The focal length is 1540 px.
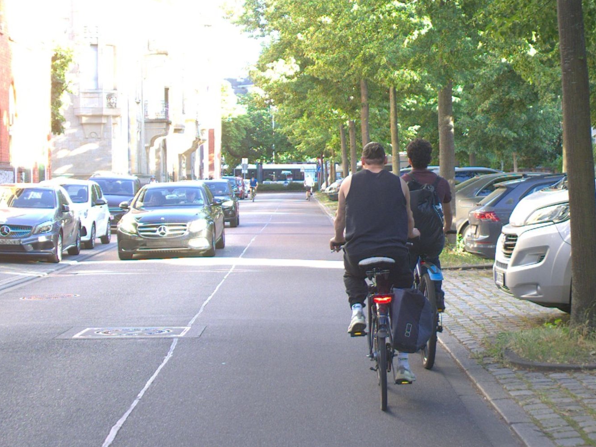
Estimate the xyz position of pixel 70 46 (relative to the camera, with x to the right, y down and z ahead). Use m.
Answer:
(-8.48, -6.53, 57.36)

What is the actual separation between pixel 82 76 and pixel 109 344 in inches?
1868

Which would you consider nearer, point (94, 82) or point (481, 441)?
point (481, 441)

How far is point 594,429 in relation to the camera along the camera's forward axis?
8.95 m

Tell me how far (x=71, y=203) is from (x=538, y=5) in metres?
16.5

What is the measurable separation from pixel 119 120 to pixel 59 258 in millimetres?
39974

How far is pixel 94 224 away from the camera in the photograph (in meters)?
31.5

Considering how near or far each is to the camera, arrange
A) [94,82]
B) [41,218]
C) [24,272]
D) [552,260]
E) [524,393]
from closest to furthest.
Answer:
[524,393], [552,260], [24,272], [41,218], [94,82]

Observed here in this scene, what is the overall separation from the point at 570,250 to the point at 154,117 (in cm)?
6414

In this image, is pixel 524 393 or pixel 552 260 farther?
pixel 552 260

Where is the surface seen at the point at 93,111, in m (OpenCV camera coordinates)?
(-9.02, -4.92, 68.04)

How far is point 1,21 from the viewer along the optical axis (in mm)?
39593

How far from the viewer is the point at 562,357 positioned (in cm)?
1161

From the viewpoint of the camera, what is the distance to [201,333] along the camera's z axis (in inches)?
553

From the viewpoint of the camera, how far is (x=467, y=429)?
910 cm

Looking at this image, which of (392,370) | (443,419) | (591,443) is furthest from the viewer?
(392,370)

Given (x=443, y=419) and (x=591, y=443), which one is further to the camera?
(x=443, y=419)

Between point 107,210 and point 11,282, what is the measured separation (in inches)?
466

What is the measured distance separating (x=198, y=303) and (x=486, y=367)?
6.46 m

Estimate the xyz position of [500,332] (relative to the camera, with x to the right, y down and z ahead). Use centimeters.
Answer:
(186, 99, 1413)

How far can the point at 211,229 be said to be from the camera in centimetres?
2941

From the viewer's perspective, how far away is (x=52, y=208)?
28.5 meters

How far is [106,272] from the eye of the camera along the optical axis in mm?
25026
